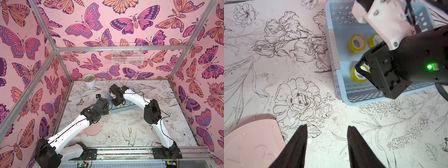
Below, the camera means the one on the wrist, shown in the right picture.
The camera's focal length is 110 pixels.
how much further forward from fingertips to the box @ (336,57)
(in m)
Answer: about 0.130m
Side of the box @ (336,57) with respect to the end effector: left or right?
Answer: right
